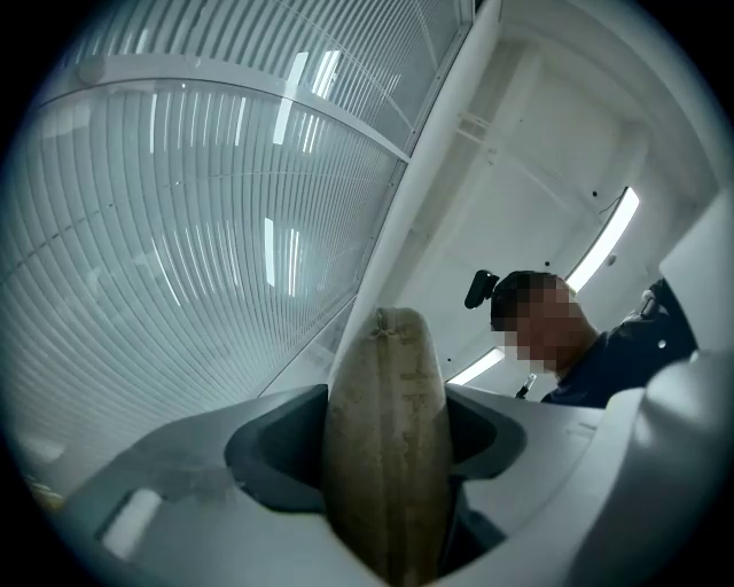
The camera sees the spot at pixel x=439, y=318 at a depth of 100.7 in.
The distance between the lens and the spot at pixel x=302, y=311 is 31.4 in.
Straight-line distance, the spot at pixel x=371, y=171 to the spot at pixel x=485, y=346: 113.5 in.
